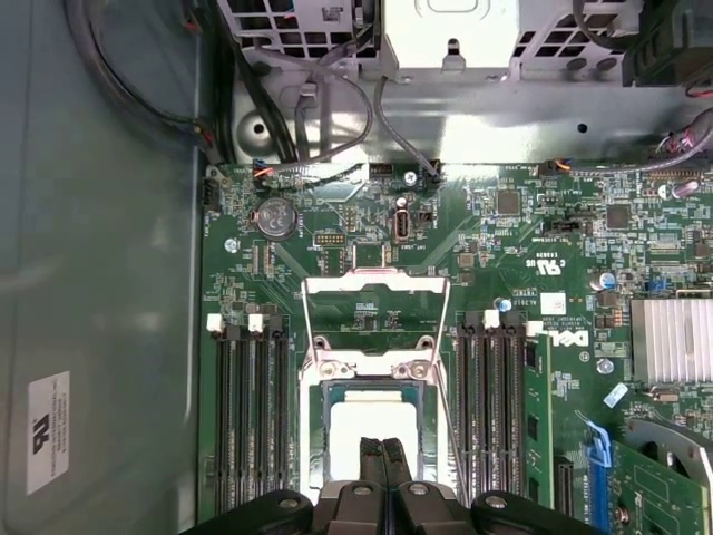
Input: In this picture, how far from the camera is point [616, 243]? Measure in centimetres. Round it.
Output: It's roughly 23 centimetres from the lens.
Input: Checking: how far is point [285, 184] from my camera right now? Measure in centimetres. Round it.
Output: Roughly 24 centimetres from the viewpoint.
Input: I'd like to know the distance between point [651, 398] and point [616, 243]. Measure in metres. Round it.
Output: roughly 0.08 metres
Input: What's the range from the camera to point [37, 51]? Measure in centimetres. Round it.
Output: It's roughly 12 centimetres from the lens.
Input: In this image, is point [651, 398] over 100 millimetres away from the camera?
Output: yes
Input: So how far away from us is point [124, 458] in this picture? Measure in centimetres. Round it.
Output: Around 16 centimetres.
